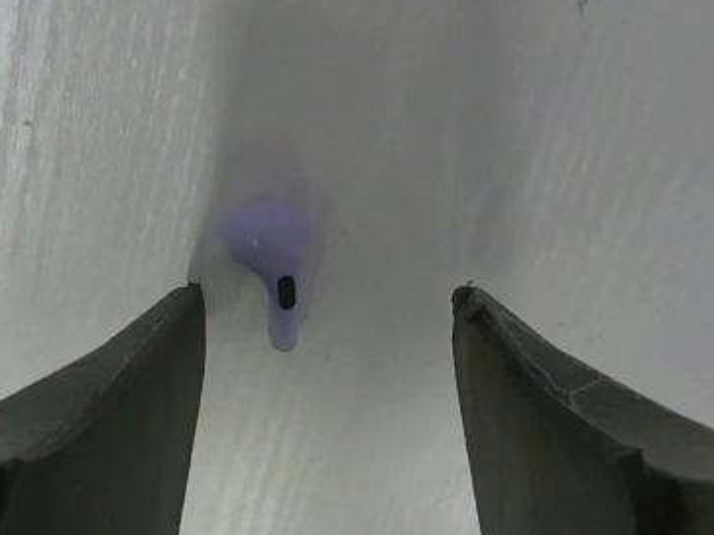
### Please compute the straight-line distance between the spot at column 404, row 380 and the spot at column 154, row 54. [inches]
About 3.3 inches apart.

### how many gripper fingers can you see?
there are two gripper fingers.

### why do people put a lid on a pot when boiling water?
the lid traps heat so the water boils faster.

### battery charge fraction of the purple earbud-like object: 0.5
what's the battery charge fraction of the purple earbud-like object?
it's 0.5

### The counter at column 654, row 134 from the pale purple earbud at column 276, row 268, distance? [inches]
Roughly 3.0 inches.

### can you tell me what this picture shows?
a small purple earbud-like object lies on a pale, streaky surface, with two dark gripper fingers reaching in from the bottom corners.

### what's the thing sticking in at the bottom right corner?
it's a dark gripper finger.

